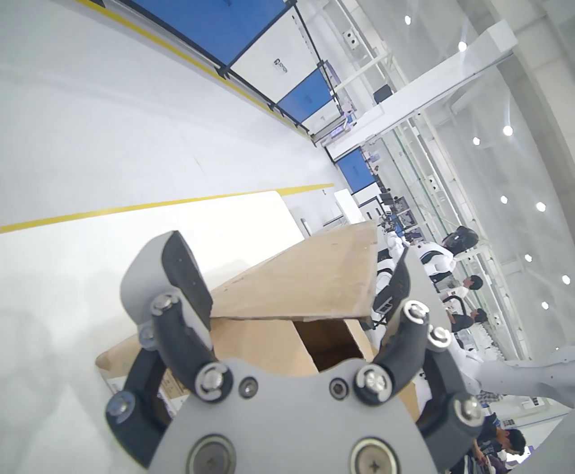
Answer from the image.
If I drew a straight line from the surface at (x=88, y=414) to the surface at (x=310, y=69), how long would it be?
4.08 meters
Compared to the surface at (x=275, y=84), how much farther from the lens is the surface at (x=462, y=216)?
1.92 meters
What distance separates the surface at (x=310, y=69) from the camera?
3.19 meters
